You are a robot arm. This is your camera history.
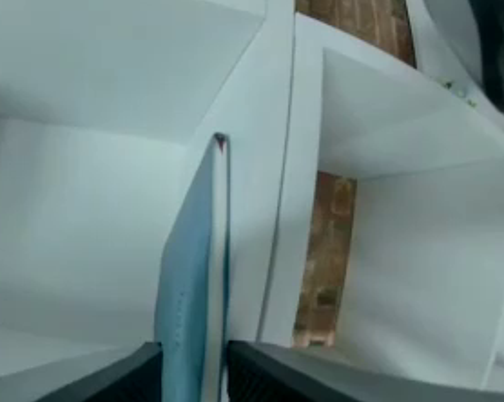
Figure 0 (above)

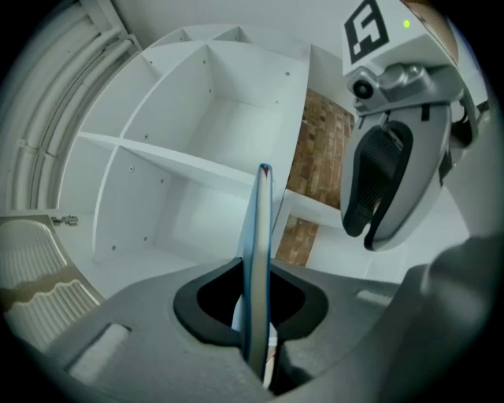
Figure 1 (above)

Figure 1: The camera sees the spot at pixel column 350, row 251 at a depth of 9.6 inches.
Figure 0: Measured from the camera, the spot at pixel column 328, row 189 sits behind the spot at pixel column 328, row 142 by 9.4 inches.
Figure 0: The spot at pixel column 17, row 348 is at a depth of 8.1 inches.
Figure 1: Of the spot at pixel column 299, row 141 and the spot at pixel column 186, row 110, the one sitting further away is the spot at pixel column 299, row 141.
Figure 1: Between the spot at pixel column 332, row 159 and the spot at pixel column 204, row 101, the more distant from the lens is the spot at pixel column 332, row 159.
